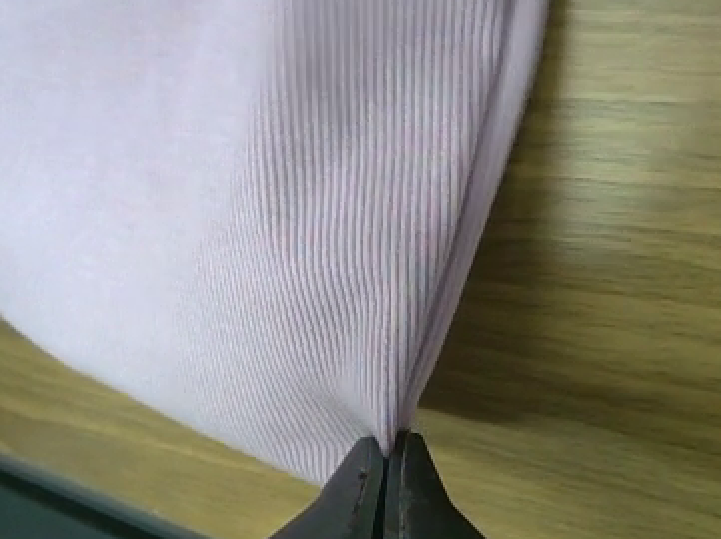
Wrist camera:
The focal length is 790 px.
the spot at pixel (x=476, y=348) range from camera - 16.4 cm
the spot at pixel (x=120, y=64) depth (from camera) - 18.2 cm
nearest to cam (the spot at pixel (x=286, y=114)|the spot at pixel (x=130, y=374)) - The spot at pixel (x=286, y=114)
viewer distance to the spot at pixel (x=338, y=254) - 14.9 cm
distance between the spot at pixel (x=476, y=348) and the spot at pixel (x=130, y=374) - 9.0 cm
the spot at pixel (x=338, y=254) to the spot at pixel (x=248, y=380) straight line - 4.1 cm
the spot at pixel (x=248, y=380) distance to camera - 17.2 cm
the spot at pixel (x=684, y=460) distance from lens - 14.6 cm
